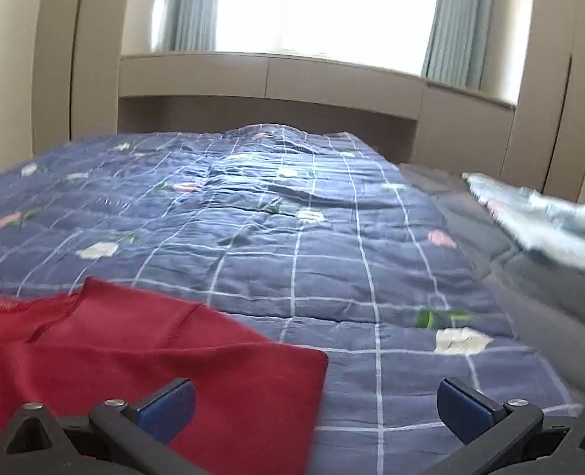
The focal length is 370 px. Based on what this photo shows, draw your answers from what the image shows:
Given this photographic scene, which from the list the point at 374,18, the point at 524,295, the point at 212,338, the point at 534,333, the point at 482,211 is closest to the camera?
the point at 212,338

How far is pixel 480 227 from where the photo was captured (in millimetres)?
678

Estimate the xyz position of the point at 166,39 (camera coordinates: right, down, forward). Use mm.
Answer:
(-722, -1141, 1836)

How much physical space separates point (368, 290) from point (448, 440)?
164mm

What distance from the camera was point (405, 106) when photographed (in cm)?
155.2

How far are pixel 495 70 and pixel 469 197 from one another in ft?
4.415

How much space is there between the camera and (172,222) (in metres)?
0.445

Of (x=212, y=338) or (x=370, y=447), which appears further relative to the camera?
(x=212, y=338)

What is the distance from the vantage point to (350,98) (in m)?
1.556

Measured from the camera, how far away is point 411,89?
4.993 ft

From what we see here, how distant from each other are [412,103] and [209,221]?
140.0 cm

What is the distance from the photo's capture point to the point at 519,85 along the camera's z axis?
1.459 meters

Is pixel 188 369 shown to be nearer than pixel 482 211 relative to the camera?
Yes

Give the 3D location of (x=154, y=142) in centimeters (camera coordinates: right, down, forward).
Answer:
(-39.3, -27.8, 99.6)

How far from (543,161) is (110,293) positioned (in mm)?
1972

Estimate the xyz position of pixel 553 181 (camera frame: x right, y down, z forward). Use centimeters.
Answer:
(134.3, -34.4, 160.3)

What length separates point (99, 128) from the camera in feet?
5.266

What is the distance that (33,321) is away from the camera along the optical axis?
0.237 meters

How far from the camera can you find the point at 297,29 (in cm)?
197.2

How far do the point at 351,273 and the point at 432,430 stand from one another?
0.184 metres

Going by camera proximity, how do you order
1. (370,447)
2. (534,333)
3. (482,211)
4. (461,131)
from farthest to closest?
1. (461,131)
2. (482,211)
3. (534,333)
4. (370,447)

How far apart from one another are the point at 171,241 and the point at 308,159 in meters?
0.509

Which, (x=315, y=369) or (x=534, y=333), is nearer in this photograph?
(x=315, y=369)
